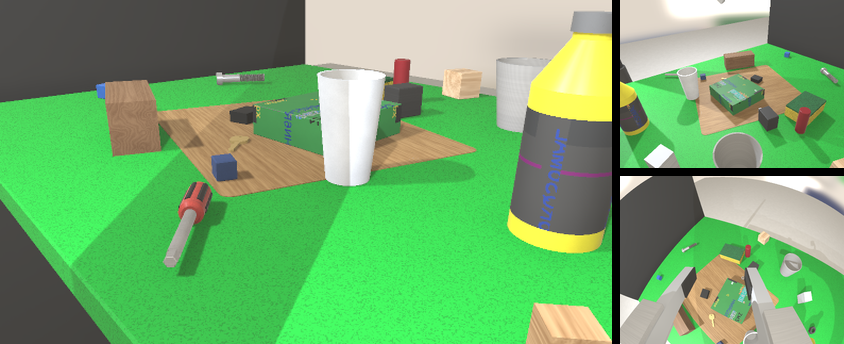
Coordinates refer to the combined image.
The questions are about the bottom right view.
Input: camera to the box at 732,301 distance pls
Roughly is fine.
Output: 0.36 m.
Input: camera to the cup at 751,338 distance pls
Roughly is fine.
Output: 0.31 m.
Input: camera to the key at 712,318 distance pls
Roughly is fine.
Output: 0.37 m.
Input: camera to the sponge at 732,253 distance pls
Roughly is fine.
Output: 0.47 m.
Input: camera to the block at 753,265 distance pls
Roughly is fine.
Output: 0.43 m.
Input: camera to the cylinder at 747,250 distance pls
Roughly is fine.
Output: 0.45 m.
